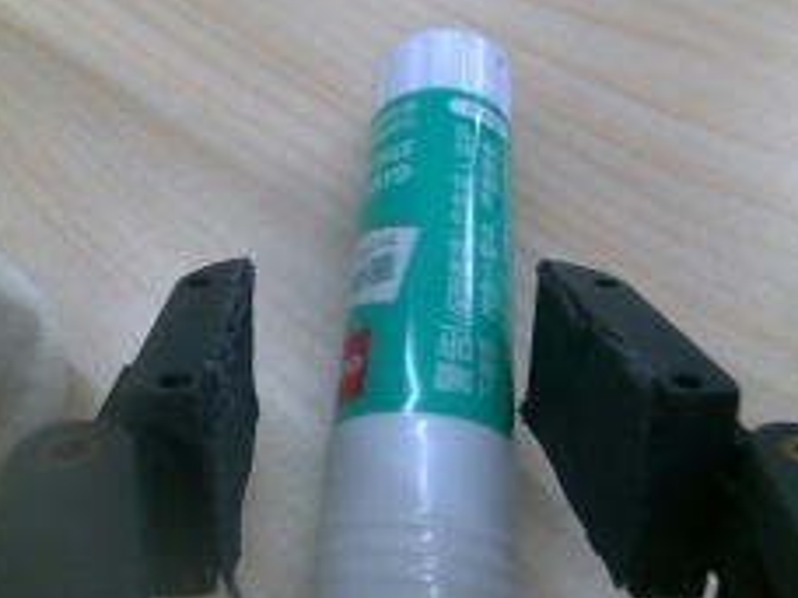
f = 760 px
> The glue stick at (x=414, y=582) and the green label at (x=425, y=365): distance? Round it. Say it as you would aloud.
one inch
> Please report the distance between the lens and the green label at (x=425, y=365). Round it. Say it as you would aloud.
four inches
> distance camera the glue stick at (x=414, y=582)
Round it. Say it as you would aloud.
three inches
